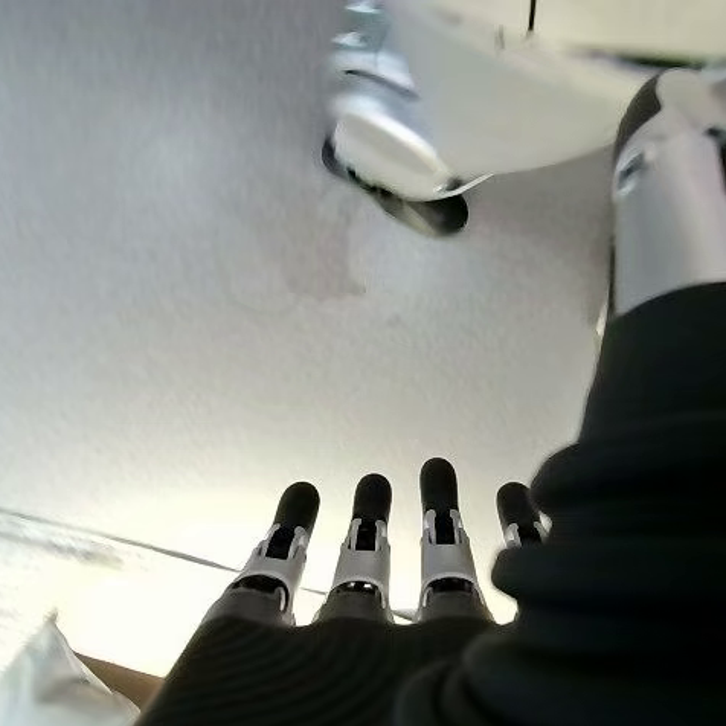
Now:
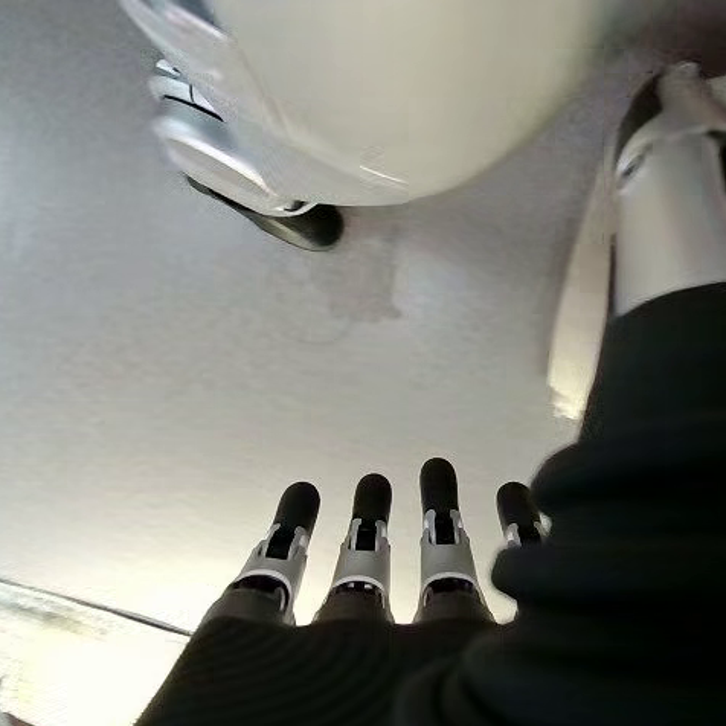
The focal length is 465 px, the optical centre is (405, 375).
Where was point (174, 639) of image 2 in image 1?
[215, 574]
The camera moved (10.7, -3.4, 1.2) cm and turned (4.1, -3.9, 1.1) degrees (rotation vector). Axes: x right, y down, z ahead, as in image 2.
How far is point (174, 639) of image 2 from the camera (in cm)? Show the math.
Same point in image 1: (215, 574)
Lens distortion: small
With the camera's turn undone = (215, 574) rotated by (-4.1, 3.9, -1.1) degrees = (249, 612)
Shift in x = 249 - 174 = 75 px
Pixels from centre = 249 - 405 = -156 px
Depth = (focal length * move right - pixels from centre * move ahead) / shift = (465 * 10.7 - (-156) * 1.2) / 75 = (4975.5 - (-187.2)) / 75 = 5162.7 / 75 = 68.8 cm
